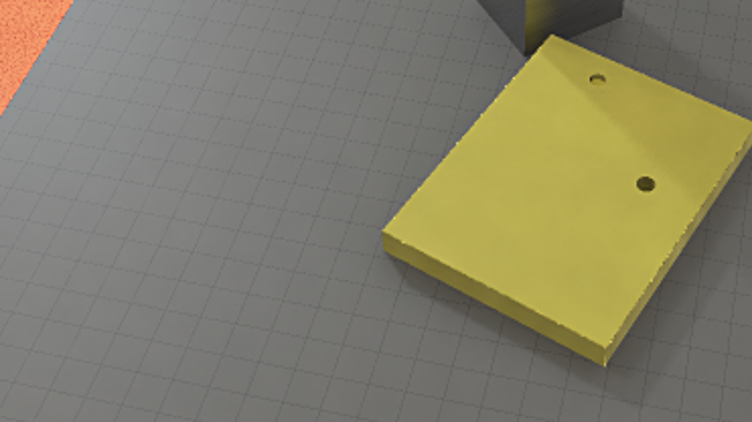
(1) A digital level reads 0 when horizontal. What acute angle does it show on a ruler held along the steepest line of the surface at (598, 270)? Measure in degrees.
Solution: 0
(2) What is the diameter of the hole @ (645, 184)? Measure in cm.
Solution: 1.3
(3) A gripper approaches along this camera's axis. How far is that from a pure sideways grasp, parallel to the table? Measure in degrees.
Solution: 51
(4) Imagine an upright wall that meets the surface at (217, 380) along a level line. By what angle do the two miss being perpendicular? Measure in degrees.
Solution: 0
